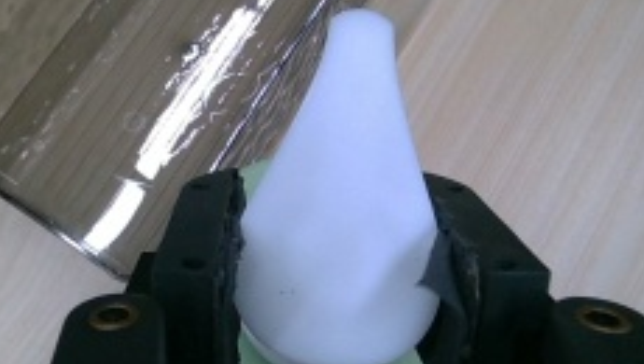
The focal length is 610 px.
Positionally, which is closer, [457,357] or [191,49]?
[457,357]

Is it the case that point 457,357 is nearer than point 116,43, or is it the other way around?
point 457,357

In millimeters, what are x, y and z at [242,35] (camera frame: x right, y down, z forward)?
(-49, -89, 368)

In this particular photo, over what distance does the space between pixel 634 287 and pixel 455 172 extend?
4.35 inches

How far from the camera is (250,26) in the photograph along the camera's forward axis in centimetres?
37.0

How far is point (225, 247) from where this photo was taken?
8.5 cm

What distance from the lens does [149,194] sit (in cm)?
34.0

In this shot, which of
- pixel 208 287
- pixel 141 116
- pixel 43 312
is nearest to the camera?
pixel 208 287

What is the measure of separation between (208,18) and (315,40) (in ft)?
0.31

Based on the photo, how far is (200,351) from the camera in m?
0.08

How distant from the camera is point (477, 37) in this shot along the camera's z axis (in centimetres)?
37.4

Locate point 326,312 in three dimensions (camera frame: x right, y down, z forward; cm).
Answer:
(0.0, 2.0, 9.3)

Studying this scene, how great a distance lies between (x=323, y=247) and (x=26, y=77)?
32.2 cm

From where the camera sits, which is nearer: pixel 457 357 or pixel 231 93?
pixel 457 357

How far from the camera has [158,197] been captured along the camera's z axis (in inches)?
13.37

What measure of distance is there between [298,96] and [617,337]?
27.8 centimetres

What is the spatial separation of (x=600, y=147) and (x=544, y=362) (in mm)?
313

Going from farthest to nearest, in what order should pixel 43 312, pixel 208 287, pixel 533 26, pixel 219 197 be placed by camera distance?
pixel 533 26 > pixel 43 312 > pixel 219 197 > pixel 208 287

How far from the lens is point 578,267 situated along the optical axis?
33.8cm

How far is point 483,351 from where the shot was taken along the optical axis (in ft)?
0.26

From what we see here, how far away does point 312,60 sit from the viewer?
324mm

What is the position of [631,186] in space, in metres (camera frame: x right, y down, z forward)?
(0.170, 0.002, 0.352)
